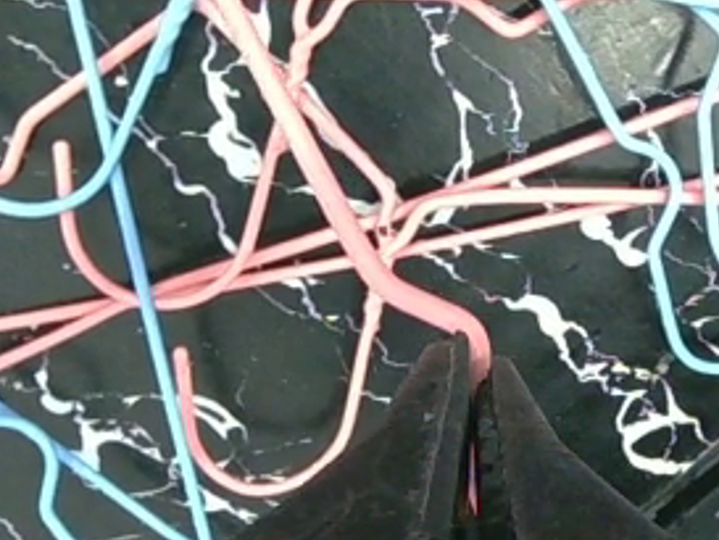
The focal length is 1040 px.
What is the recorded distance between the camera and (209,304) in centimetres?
33.1

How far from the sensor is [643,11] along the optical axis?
0.292 meters

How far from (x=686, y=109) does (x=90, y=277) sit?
18.7 centimetres

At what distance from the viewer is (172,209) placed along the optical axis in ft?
1.049

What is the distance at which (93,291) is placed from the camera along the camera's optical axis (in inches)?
13.00

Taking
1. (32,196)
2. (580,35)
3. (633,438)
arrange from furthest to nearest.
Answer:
(633,438), (32,196), (580,35)

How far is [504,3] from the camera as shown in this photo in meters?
0.292

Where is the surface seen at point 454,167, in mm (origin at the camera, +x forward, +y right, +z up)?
(313, 29, 31)

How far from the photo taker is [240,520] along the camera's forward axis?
361 mm

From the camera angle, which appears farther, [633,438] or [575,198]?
[633,438]

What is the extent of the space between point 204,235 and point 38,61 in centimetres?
6.8

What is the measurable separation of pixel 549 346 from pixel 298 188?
0.095 metres

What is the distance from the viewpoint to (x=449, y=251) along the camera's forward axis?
32.2 cm

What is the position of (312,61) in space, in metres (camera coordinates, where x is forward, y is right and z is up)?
(0.302, -0.013, 0.060)

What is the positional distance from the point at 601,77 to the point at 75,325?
0.582ft

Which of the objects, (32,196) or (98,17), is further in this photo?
(32,196)

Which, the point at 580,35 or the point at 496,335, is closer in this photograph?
the point at 580,35

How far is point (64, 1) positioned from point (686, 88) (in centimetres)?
18.1

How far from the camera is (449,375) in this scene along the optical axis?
0.128 metres

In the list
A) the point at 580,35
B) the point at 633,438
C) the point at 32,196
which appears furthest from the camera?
the point at 633,438

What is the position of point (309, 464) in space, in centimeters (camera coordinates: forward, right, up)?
(35.2, -1.6, -6.5)

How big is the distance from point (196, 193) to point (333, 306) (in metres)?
0.055

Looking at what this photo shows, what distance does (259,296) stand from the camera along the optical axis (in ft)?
1.081
